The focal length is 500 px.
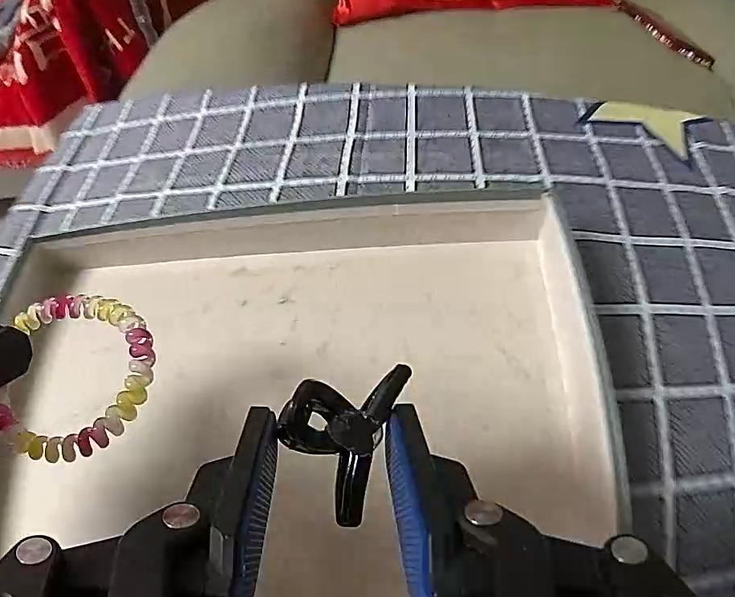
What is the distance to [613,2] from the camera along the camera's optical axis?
55.2 cm

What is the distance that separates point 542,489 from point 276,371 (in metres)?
0.123

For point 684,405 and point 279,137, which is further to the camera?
point 279,137

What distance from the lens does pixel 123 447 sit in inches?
7.85

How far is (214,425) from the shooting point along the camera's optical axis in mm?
202

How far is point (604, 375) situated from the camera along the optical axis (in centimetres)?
16.7

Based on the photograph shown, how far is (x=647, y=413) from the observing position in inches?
7.33

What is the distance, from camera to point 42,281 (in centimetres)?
25.2

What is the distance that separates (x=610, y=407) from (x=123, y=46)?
0.790m

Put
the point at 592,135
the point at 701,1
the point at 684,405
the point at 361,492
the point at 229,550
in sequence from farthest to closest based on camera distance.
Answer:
the point at 701,1 > the point at 592,135 > the point at 684,405 > the point at 361,492 > the point at 229,550

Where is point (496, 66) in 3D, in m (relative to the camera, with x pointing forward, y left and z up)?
(0.496, -0.148, 0.258)

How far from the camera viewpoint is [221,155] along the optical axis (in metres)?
0.313

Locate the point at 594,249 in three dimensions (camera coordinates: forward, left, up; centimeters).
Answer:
(23.5, -11.8, 2.5)

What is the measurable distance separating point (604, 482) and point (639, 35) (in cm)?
58.6

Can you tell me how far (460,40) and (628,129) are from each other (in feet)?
1.082

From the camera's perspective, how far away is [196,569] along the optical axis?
6.5 centimetres

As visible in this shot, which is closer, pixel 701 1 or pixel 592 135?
pixel 592 135

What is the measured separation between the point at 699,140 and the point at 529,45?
12.01 inches

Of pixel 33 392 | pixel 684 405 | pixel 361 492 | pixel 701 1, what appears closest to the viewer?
pixel 361 492

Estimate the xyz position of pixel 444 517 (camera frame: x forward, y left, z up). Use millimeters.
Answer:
(77, -13, -37)

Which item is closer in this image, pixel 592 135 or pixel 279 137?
pixel 592 135

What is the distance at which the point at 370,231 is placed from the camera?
0.237 meters

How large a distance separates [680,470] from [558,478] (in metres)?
0.058
